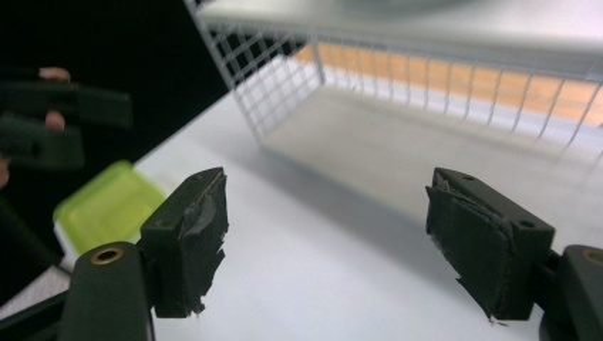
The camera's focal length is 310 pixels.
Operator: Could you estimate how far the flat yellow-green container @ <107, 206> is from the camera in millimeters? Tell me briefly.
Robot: 437mm from the camera.
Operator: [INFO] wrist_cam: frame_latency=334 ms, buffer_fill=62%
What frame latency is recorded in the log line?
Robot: The recorded frame latency is 334 ms.
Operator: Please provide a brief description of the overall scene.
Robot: Two black gripper jaws with ragged inner edges extend into view over a white surface. Behind them stands a pale rack with wire sides, and a yellow-green container lies to the left near another dark, gripper-like device. The background at the upper left is very dark.
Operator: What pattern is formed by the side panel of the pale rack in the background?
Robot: An open wire grid
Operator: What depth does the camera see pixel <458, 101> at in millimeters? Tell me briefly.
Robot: The camera is 391mm from pixel <458, 101>.
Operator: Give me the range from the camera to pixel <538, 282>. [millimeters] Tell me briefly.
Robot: Approximately 62mm.
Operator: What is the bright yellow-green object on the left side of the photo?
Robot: It appears to be a shallow plastic container or tray.
